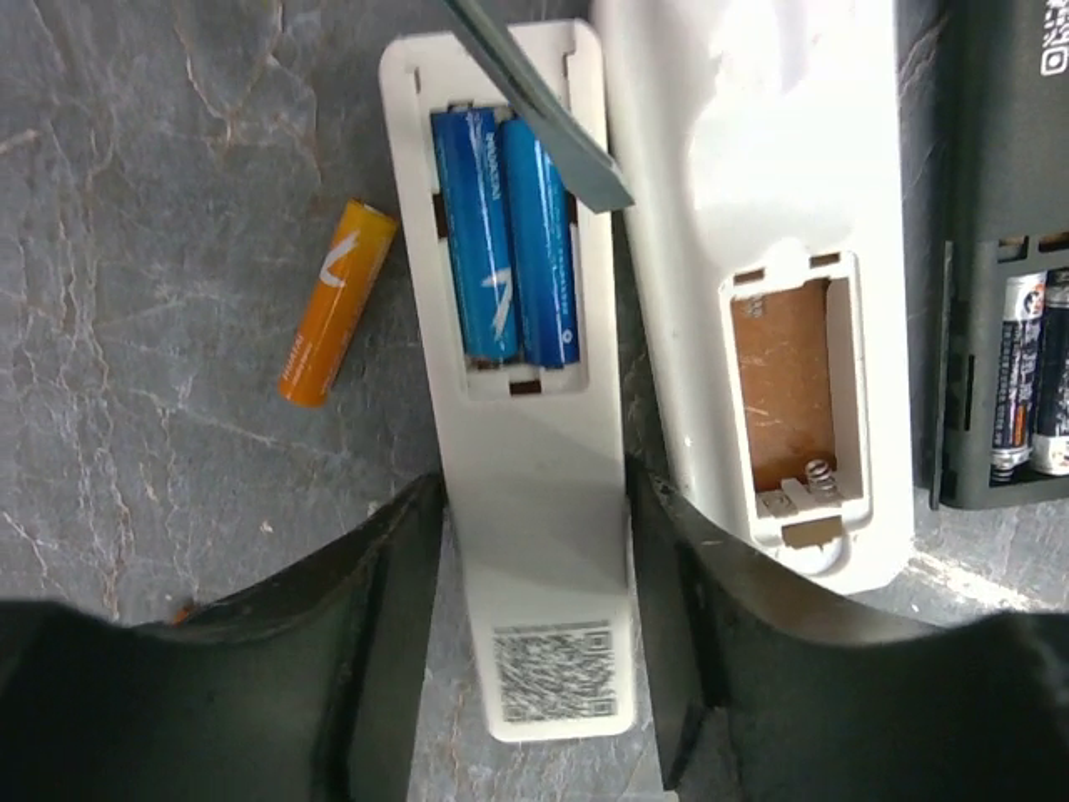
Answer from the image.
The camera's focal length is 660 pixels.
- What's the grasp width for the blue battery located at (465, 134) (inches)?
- 0.4 in
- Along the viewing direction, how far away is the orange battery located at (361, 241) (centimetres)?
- 12.2 cm
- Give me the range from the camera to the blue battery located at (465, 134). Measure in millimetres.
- 105 mm
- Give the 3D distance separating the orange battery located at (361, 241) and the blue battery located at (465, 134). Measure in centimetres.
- 3.0 cm
